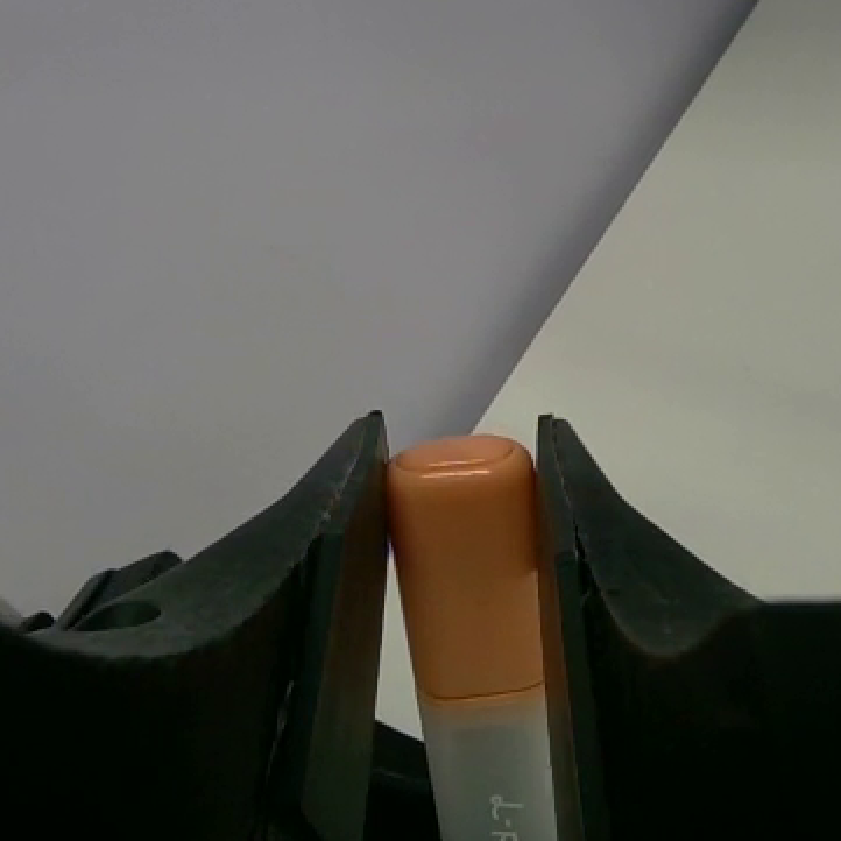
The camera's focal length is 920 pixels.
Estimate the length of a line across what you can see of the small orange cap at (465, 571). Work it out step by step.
Real span: about 4.3 cm
Endpoints: (458, 439), (473, 695)
Apparent span = sqrt((473 - 458)^2 + (695 - 439)^2) = 256 px
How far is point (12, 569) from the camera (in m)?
0.484
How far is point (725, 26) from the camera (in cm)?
68.2
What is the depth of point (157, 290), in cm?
49.3
